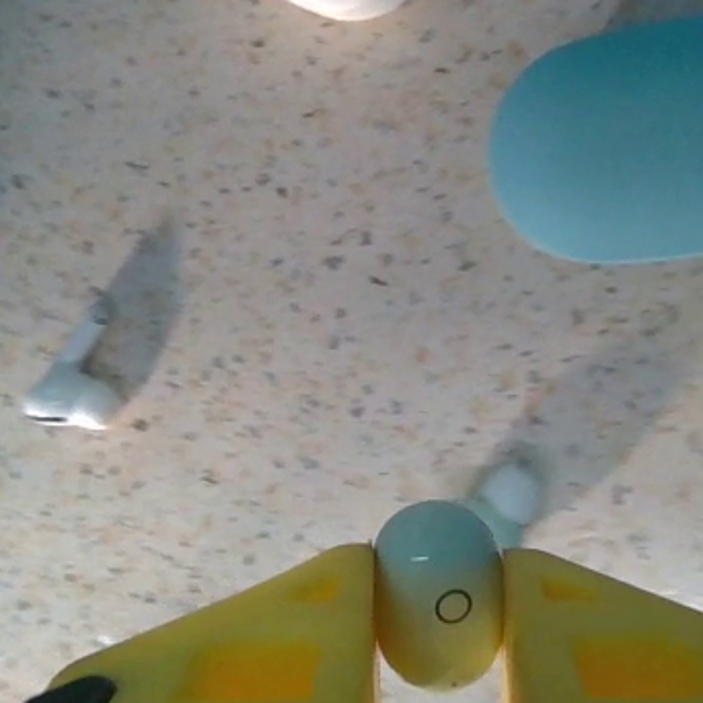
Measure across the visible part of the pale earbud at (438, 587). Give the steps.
Physical size ≈ 1.9 cm
Edge pixels: (438, 502), (438, 687)
Size in the image = 687 - 502 = 185 px
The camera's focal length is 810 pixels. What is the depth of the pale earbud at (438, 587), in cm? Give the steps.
Depth = focal length · physical size / size in the image = 810 · 1.9 / 185 = 8.3 cm
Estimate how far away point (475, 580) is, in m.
0.084
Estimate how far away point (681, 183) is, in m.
0.134
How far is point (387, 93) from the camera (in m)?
0.179
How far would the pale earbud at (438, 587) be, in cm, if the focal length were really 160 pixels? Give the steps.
Depth = focal length · physical size / size in the image = 160 · 1.9 / 185 = 1.6 cm
